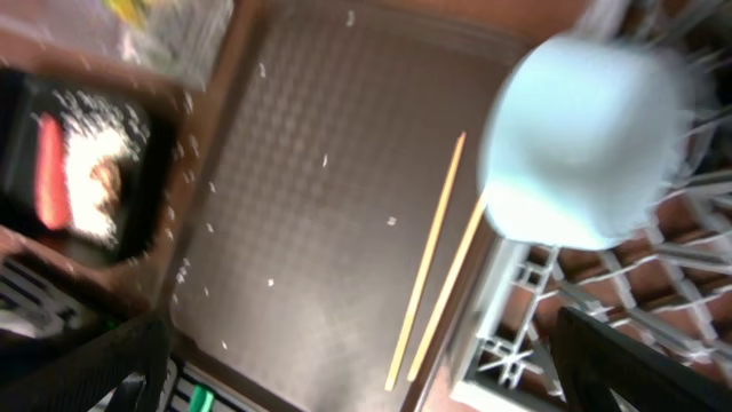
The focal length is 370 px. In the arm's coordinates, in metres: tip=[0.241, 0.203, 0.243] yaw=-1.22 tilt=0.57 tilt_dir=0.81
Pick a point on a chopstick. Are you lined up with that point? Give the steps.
Chopstick: at (413, 307)
Where the gripper would land: (439, 264)
Offset right in the image ≈ -0.024 m
Offset up in the image ≈ -0.039 m
Image right, in the arm's axes = (cos(yaw), sin(yaw)) = (cos(-1.22), sin(-1.22)) = (0.344, -0.939)
Image up, in the arm's axes = (-sin(yaw), cos(yaw)) = (0.939, 0.344)
Move = offset right × image right + offset up × image up = -0.024 × (0.344, -0.939) + (-0.039) × (0.939, 0.344) = (-0.045, 0.009) m
New position = tip + move = (0.241, 0.203) + (-0.045, 0.009) = (0.196, 0.212) m
Length of the move = √((-0.045)² + 0.009²) = 0.046 m
Lined up (within 0.02 m)? 0.046 ≥ 0.02, so no
